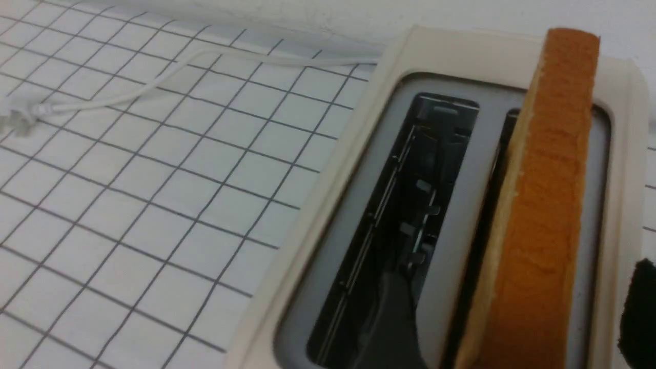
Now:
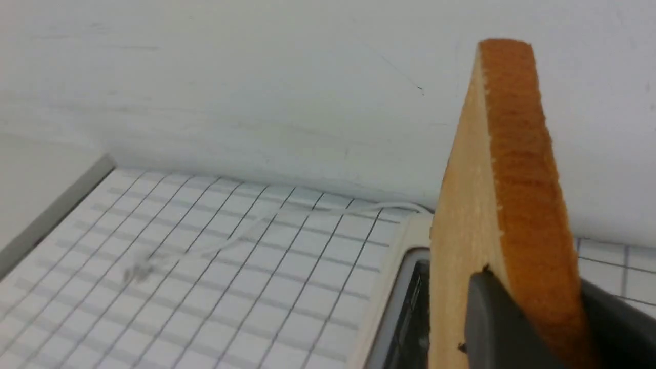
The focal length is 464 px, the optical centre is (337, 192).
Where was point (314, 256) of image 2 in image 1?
[262, 117]
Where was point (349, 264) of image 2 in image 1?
[307, 130]
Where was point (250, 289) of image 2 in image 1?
[171, 153]
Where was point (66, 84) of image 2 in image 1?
out of view
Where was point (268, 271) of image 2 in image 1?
[198, 132]
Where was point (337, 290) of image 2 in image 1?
[288, 161]
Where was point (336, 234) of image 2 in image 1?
[294, 92]
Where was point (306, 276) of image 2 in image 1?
[248, 141]
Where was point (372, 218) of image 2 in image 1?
[343, 75]
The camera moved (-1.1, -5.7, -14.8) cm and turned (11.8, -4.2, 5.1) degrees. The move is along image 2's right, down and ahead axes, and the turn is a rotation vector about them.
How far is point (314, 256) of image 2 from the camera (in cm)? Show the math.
In image 1: (262, 117)
Lens distortion: small
Corrected for the turn = (262, 117) rotated by (-11.8, 4.2, -5.1) degrees = (295, 219)
Parallax in y = 219 − 256 = -37 px
Pixels from centre = 219 − 192 = 27 px
Depth = (focal length × move down − pixels from centre × move ahead) ÷ parallax = (464 × (-5.7) − 27 × (-14.8)) ÷ (-37) = (-2644.8 − (-399.6)) ÷ (-37) = -2245.2 ÷ (-37) = 60.7 cm
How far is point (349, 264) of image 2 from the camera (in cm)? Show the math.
In image 1: (307, 130)
Lens distortion: small
Corrected for the turn = (307, 130) rotated by (-11.8, 4.2, -5.1) degrees = (340, 227)
Parallax in y = 227 − 264 = -37 px
Pixels from centre = 227 − 192 = 35 px
Depth = (focal length × move down − pixels from centre × move ahead) ÷ parallax = (464 × (-5.7) − 35 × (-14.8)) ÷ (-37) = (-2644.8 − (-518)) ÷ (-37) = -2126.8 ÷ (-37) = 57.5 cm
